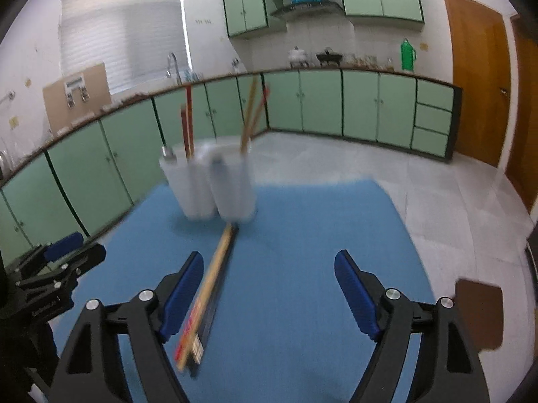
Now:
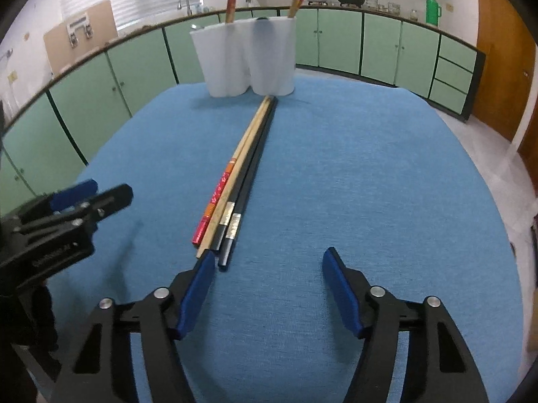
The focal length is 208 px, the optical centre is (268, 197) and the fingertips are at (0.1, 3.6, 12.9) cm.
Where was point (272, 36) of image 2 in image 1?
[228, 175]
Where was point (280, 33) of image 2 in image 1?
[234, 171]
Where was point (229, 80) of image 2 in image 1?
[199, 206]
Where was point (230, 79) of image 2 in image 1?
[199, 206]
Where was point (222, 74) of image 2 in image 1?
[192, 202]
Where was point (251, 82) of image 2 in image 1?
[218, 209]
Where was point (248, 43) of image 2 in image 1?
[209, 180]
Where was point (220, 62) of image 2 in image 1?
[189, 194]
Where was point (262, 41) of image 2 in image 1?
[221, 178]
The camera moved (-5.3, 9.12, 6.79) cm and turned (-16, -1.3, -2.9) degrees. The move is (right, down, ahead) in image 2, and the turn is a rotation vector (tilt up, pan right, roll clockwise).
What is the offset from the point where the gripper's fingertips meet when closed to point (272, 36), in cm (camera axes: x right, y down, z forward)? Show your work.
In image 1: (228, 175)
Lens distortion: too large to triangulate
Depth by eye ≈ 20.5 cm
Right of the camera ≈ 0.4 cm
Down from the camera ≈ -20.6 cm
From the fingertips = (right, down, depth) - fingertips = (0.4, -20.6, 20.5) - (0.1, 3.6, 12.9) = (0.3, -24.2, 7.6) cm
Would closing now pinch that exact spot? no
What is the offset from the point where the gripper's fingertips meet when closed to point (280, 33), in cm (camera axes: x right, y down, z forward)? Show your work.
In image 1: (234, 171)
Lens distortion: too large to triangulate
Depth by eye ≈ 20.1 cm
Right of the camera ≈ 1.4 cm
Down from the camera ≈ -20.9 cm
From the fingertips = (right, down, depth) - fingertips = (1.4, -20.9, 20.1) - (0.1, 3.6, 12.9) = (1.3, -24.5, 7.2) cm
Would closing now pinch that exact spot? no
